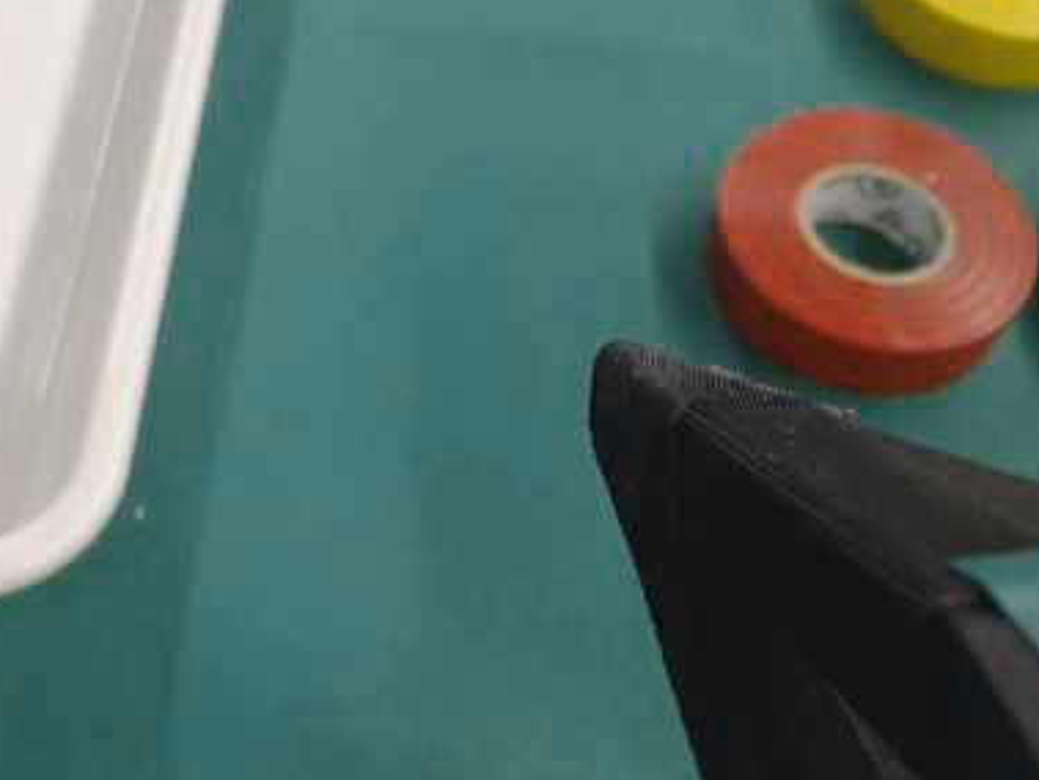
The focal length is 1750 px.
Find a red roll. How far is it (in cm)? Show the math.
Location: (902, 319)
Opposite edges: (715, 230), (1037, 274)
Size in pixels = √((1037 - 715)² + (274 - 230)²) = 325 px
True size ≈ 7.5 cm
Distance = focal length · true size / size in pixels = 1750 · 7.5 / 325 = 40.4 cm
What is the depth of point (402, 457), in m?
0.393
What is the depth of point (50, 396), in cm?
39.9
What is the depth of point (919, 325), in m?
0.395
